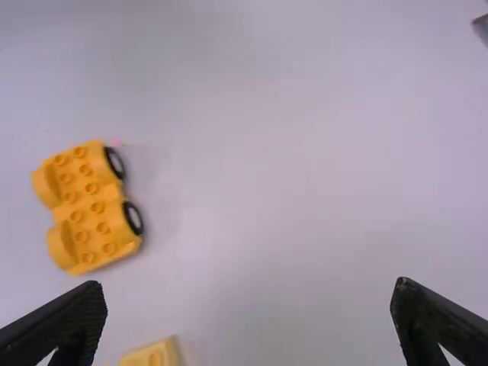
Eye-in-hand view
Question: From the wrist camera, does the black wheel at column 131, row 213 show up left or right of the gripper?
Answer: left

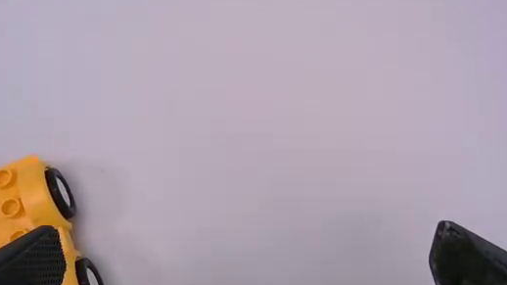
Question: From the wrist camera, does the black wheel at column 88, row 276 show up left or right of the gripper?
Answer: left

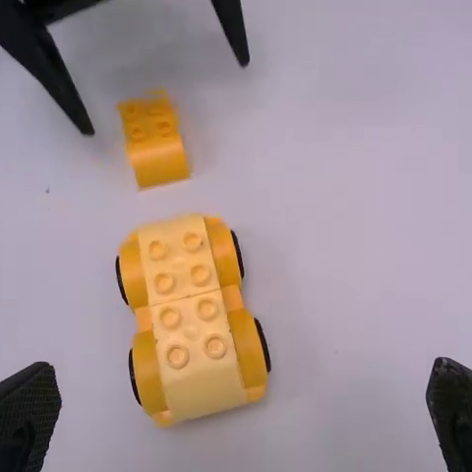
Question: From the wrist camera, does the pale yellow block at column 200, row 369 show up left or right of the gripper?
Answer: left

